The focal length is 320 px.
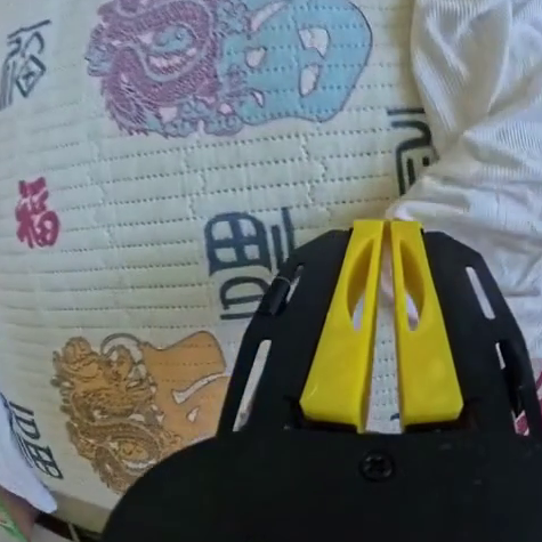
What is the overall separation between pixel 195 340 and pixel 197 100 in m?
0.133

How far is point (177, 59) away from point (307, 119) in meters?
0.082

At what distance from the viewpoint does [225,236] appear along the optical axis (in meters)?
0.175

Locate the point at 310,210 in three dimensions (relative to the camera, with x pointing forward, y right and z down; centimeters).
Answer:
(16.5, 2.0, -3.1)

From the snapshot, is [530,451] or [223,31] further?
[223,31]

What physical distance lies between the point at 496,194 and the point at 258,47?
0.503 ft

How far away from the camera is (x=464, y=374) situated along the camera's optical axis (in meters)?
0.062

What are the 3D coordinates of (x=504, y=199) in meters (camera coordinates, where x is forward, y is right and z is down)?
(0.136, 0.124, -0.036)

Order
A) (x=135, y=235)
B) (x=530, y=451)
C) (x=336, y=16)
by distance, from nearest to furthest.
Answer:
(x=530, y=451)
(x=336, y=16)
(x=135, y=235)

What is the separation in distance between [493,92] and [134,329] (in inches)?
9.88

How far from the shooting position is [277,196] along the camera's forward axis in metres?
0.165

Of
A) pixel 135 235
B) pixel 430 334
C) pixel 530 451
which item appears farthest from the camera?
pixel 135 235

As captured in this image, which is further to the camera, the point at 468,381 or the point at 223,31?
the point at 223,31

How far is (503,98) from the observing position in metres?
0.123

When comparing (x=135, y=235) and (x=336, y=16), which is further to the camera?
(x=135, y=235)

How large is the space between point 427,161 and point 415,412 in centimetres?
13.6

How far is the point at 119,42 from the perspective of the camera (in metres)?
0.155

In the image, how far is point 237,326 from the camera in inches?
7.38

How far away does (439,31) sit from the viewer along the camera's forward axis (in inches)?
4.68

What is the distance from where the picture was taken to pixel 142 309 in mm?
194

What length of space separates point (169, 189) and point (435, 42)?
16.4cm

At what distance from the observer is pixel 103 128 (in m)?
0.169

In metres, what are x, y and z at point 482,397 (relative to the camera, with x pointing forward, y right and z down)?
(0.056, 0.042, 0.030)
